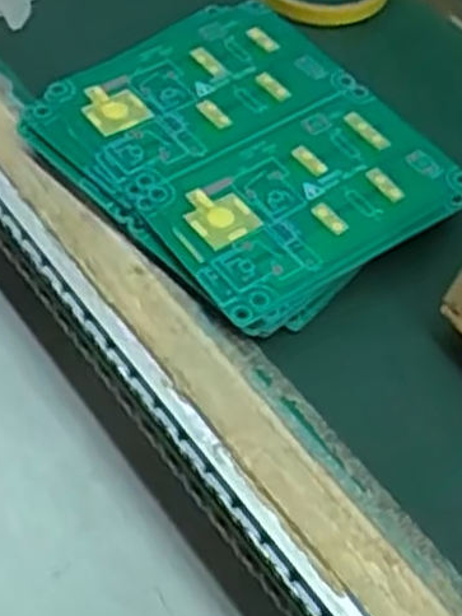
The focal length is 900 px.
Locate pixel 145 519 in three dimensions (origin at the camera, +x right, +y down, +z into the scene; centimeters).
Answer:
(-4.5, 11.2, 46.6)

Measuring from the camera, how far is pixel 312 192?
0.42 m

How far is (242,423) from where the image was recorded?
377mm

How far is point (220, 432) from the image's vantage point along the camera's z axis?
37.2cm

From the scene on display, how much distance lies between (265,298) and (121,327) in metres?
0.07

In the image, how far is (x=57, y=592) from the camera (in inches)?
17.63

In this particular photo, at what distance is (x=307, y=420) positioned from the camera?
14.82 inches

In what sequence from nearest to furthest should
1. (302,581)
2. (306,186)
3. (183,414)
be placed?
1. (302,581)
2. (183,414)
3. (306,186)

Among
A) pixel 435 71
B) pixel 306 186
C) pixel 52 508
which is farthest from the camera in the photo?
pixel 435 71

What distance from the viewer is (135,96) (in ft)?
1.49

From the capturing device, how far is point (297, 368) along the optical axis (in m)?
0.40

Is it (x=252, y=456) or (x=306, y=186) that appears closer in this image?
(x=252, y=456)

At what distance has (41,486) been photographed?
47.6 cm

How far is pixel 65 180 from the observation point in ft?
1.44

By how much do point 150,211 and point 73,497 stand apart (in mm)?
162

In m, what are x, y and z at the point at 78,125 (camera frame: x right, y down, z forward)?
(-0.074, -0.088, 0.441)

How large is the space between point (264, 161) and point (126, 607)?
0.23 metres

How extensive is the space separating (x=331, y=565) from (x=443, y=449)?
0.238 ft

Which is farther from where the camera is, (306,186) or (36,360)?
(36,360)

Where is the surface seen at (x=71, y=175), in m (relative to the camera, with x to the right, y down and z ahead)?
(-0.077, -0.064, 0.437)

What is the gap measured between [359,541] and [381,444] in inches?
1.89

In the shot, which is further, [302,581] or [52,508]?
[52,508]

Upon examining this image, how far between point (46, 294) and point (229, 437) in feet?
0.48
